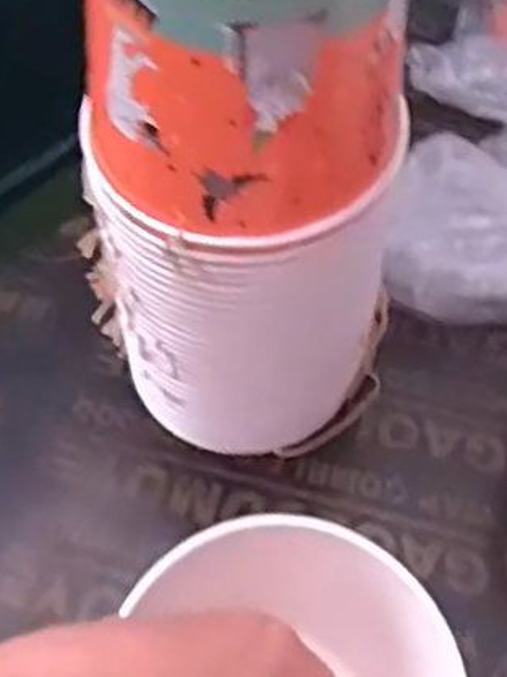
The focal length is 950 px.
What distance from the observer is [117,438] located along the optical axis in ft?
2.11

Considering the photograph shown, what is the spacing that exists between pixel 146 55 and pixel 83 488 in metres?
0.34

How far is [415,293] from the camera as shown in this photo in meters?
0.64

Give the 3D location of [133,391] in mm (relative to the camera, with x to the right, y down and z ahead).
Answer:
(-83, 36, 659)

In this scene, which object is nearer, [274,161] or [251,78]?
[251,78]

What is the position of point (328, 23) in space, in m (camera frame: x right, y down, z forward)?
(0.029, -0.123, 0.362)

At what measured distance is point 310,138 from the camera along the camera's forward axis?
1.306 ft

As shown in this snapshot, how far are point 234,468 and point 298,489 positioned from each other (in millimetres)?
45

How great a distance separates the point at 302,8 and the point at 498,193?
0.36 m

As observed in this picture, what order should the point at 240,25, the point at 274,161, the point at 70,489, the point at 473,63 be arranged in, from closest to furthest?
the point at 240,25
the point at 274,161
the point at 70,489
the point at 473,63

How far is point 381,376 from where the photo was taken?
2.187 ft

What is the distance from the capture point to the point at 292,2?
345 millimetres

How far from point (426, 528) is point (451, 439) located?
66 mm

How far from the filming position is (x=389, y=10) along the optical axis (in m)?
0.38

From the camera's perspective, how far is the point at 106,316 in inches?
25.03

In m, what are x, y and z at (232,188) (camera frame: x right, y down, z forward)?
(-0.009, -0.067, 0.416)

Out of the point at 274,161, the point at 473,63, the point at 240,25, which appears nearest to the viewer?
the point at 240,25

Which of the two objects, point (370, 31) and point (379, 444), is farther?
point (379, 444)

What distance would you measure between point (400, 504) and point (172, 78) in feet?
1.14

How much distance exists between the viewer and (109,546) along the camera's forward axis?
24.00 inches

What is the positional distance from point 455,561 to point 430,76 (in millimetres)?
397

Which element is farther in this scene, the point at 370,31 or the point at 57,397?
the point at 57,397

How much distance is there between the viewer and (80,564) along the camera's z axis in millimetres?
606
